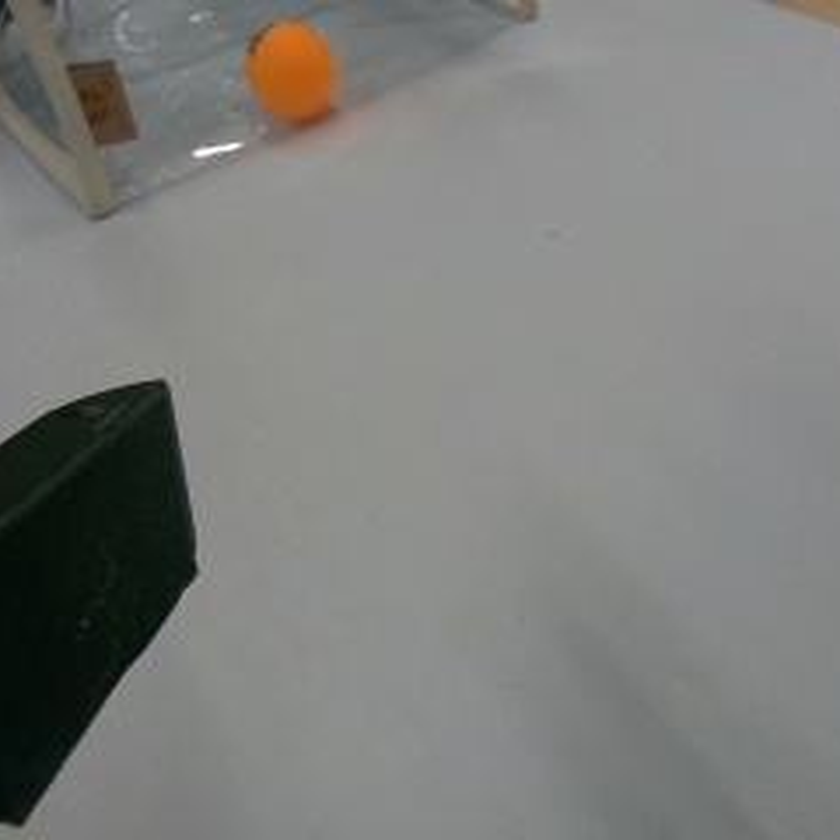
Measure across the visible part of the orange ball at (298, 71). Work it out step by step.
True size ≈ 3.8 cm
Endpoints: (246, 71), (334, 71)
Size in the image = 334 - 246 = 88 px
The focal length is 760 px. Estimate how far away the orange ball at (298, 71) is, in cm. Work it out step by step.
Depth = focal length × true size / size in the image = 760 × 3.8 / 88 = 32.8 cm
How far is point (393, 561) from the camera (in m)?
0.202
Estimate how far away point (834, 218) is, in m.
0.275
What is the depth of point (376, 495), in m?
0.216
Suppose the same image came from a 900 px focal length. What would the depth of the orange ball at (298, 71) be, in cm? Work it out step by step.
Depth = focal length × true size / size in the image = 900 × 3.8 / 88 = 38.9 cm
